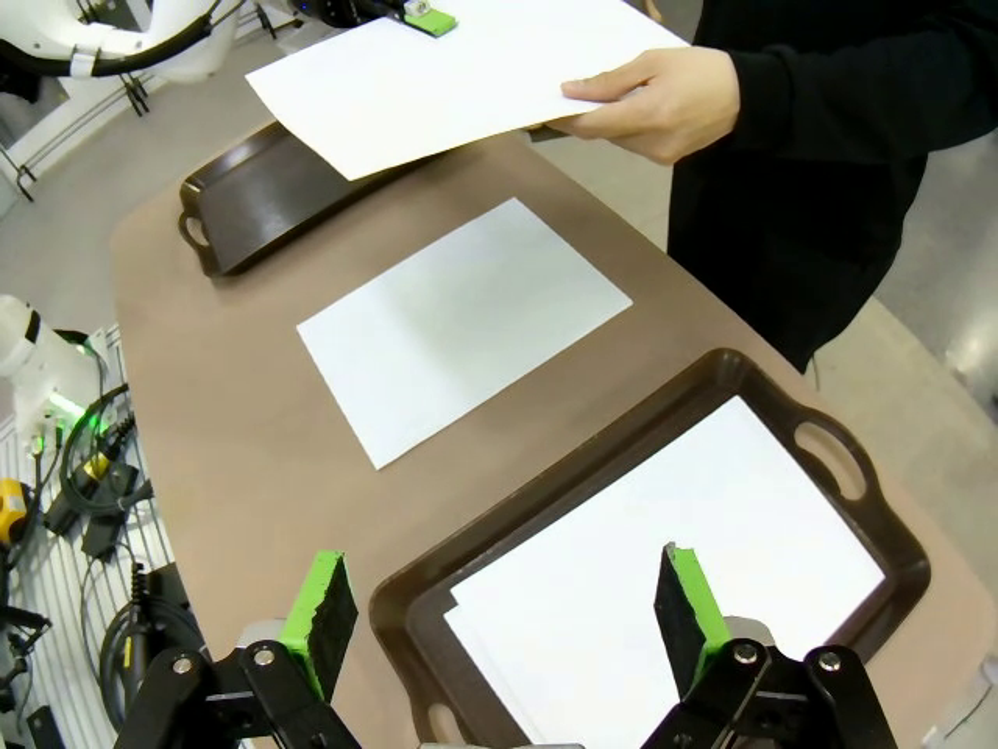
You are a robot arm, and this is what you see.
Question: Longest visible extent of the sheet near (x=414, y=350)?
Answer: 0.294 m.

